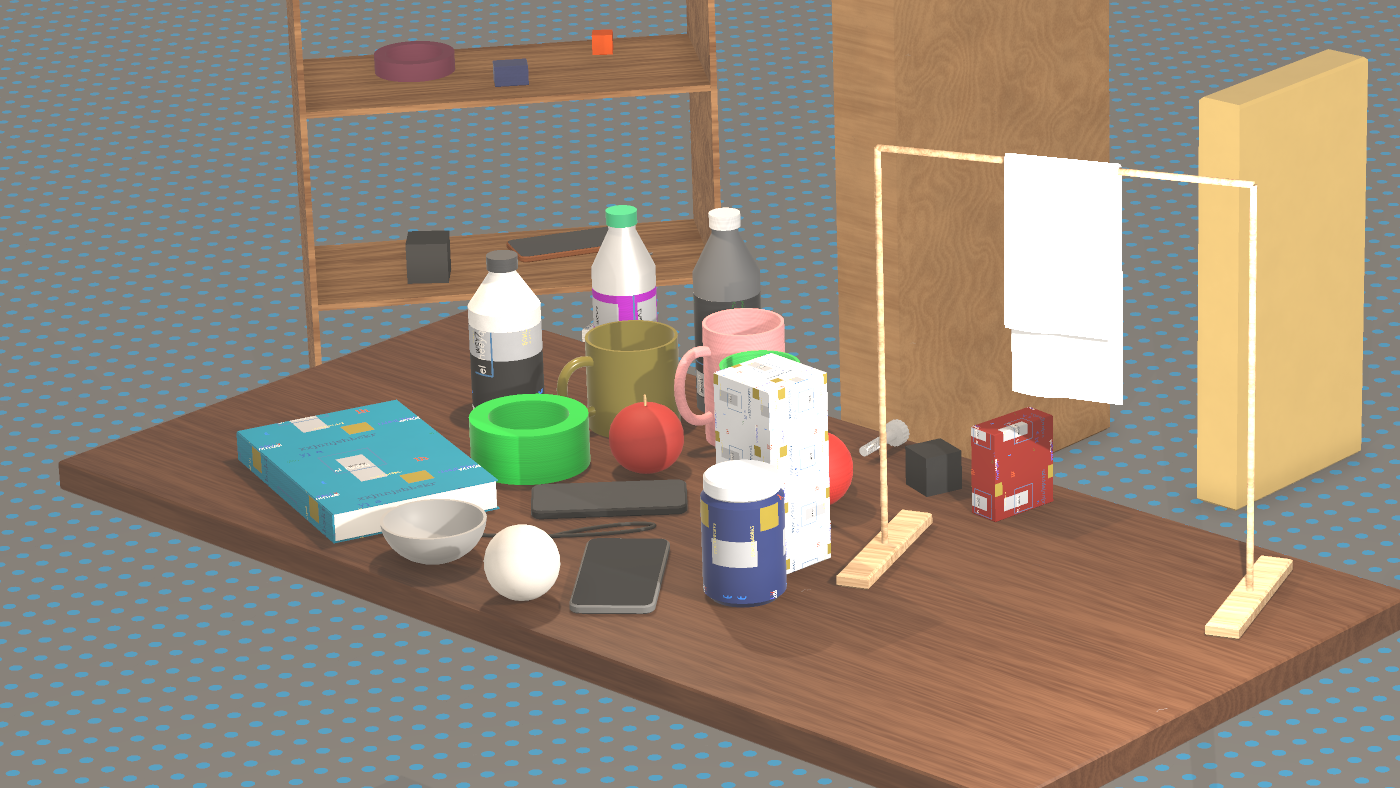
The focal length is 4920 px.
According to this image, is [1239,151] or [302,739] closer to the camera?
[302,739]

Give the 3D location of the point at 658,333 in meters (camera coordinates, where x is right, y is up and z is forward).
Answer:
(-0.040, 0.058, 4.690)

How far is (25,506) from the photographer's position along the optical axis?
6.41 m

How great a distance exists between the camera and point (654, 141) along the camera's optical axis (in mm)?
7784

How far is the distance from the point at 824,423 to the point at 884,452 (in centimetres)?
6.0

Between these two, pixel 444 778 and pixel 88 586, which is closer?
pixel 444 778

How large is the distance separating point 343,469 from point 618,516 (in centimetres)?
26.2

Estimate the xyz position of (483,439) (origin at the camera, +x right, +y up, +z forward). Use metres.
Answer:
(-0.200, -0.042, 4.550)

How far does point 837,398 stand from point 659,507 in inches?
88.17

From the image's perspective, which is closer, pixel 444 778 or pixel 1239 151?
pixel 444 778

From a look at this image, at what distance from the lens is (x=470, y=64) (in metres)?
6.40

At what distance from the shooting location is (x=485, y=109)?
7970 millimetres

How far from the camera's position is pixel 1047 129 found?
20.689 feet

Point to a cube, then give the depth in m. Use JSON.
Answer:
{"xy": [933, 467], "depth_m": 4.482}

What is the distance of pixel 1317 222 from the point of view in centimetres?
625.2

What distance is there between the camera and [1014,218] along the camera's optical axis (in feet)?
13.76

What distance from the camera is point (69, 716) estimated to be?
5787 millimetres

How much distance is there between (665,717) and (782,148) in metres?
2.15
